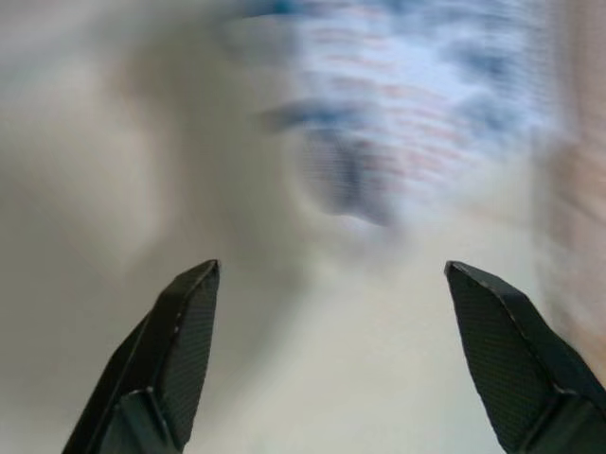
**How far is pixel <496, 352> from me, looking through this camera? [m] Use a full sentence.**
Seen from the camera, pixel <496, 352> lies at a depth of 0.082 m.

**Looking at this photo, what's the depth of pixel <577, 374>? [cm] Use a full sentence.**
Measured from the camera, pixel <577, 374> is 6.6 cm away.

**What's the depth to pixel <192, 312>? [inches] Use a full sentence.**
Measured from the camera, pixel <192, 312> is 3.3 in away.

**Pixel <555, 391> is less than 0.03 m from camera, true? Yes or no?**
No.

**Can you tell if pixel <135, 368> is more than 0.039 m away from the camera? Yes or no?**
Yes.

